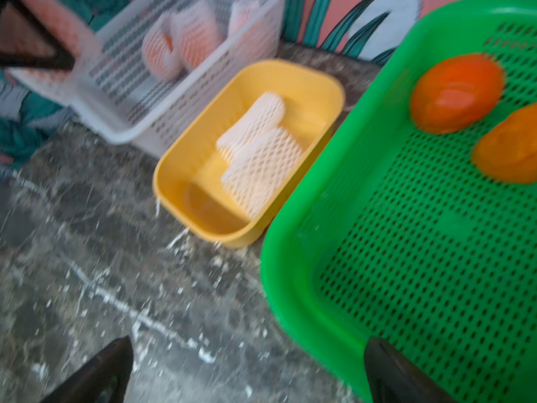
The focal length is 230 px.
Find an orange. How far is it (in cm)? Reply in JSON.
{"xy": [457, 93], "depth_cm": 24.4}
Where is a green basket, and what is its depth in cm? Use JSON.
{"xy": [422, 255], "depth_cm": 24.8}
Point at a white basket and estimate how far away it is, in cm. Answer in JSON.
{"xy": [136, 109], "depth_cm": 46.8}
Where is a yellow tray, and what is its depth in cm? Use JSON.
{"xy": [192, 166], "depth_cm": 35.1}
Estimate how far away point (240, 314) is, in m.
0.276
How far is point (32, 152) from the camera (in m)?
0.549
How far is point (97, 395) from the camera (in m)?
0.074
